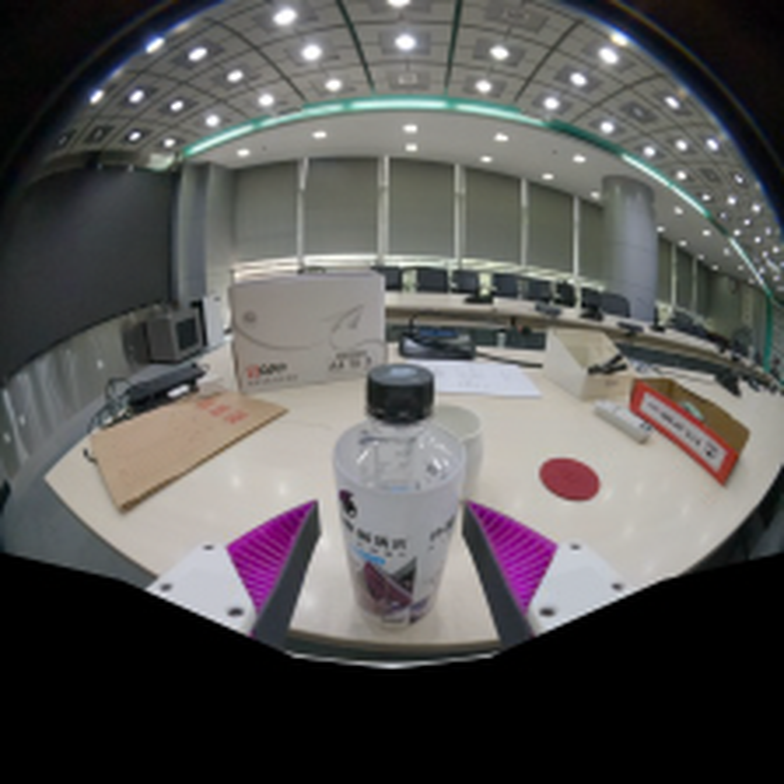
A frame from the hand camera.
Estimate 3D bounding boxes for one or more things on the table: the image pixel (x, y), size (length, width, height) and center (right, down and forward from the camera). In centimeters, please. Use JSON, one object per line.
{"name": "clear plastic bottle", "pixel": [397, 470], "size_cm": [5.6, 3.9, 18.9], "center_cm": [0.3, 8.6, 15.5]}

